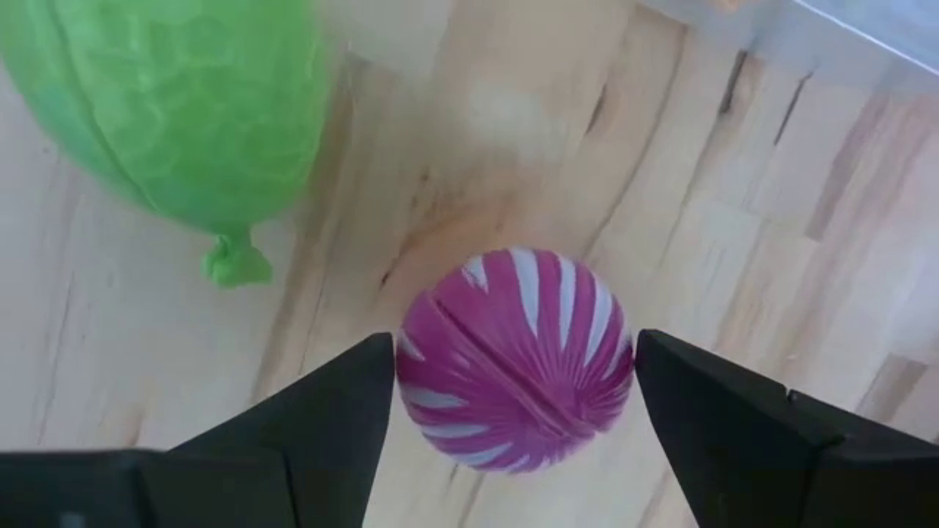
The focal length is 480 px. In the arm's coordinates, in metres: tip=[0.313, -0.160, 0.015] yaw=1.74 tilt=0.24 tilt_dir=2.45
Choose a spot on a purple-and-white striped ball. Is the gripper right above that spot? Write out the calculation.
Purple-and-white striped ball: at (512, 360)
Where the gripper would land: (517, 347)
Gap right in the picture ≈ -0.005 m
Gap up in the picture ≈ 0.002 m
Picture right, in the arm's axes = (cos(yaw), sin(yaw)) = (cos(1.74), sin(1.74)) = (-0.168, 0.986)
Picture up, in the arm's axes = (-sin(yaw), cos(yaw)) = (-0.986, -0.168)
Move = gap right × picture right + gap up × picture up = -0.005 × (-0.168, 0.986) + 0.002 × (-0.986, -0.168) = (-0.001, -0.005) m
Goal = tip + move = (0.313, -0.160) + (-0.001, -0.005) = (0.312, -0.165) m
Distance to move = √((-0.001)² + (-0.005)²) = 0.005 m
Lined up (within 0.02 m)? 0.005 < 0.02, so yes
